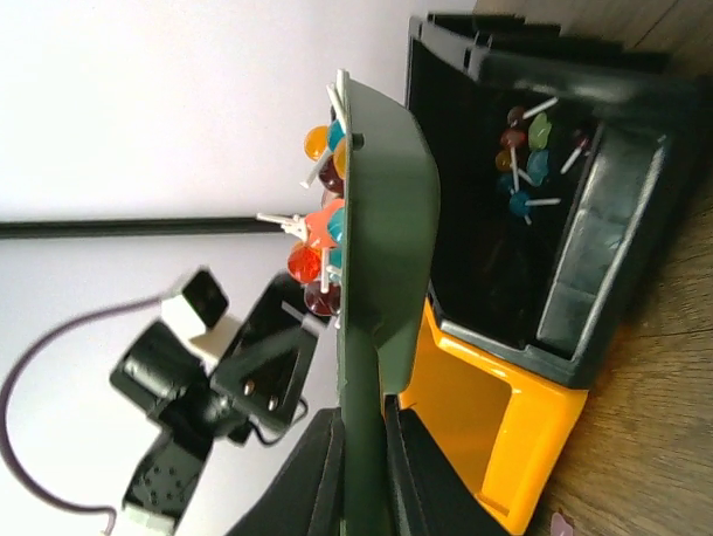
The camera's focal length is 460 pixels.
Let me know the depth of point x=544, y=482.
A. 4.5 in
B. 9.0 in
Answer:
B.
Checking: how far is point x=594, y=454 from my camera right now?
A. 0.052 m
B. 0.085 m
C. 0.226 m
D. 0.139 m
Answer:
C.
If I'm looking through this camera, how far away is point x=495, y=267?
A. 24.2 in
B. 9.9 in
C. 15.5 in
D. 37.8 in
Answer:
B.
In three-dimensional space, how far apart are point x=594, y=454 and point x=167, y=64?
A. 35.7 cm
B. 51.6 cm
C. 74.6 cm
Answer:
B.
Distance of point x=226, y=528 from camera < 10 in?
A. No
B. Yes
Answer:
A.
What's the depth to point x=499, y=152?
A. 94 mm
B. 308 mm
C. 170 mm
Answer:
B.
